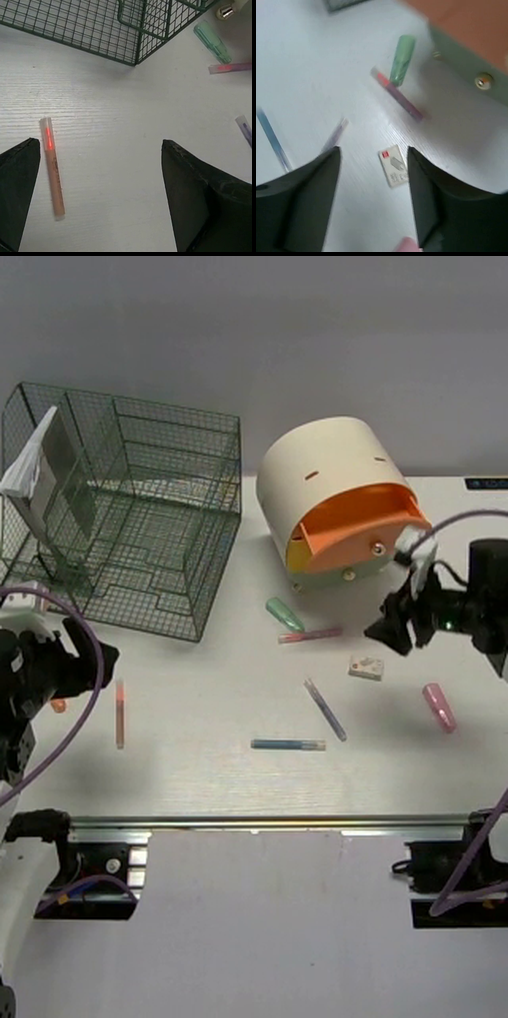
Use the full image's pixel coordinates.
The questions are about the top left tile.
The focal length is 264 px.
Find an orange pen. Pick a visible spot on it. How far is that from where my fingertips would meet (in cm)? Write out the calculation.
Where the fingertips would meet: at (99, 145), depth ≈ 14.9 cm
Orange pen: at (52, 167), depth ≈ 30.8 cm
Ahead = object depth - fingertip depth = 30.8 - 14.9 = 15.9 cm
Right of the fingertips ≈ -6.0 cm
Down from the fingertips ≈ 4.3 cm
Total distance = √(ahead² + right² + down²) = √(15.9² + (-6.0)² + 4.3²) = 17.5 cm
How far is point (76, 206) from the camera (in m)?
0.315
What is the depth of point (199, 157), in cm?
39.6
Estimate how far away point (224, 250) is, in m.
0.069
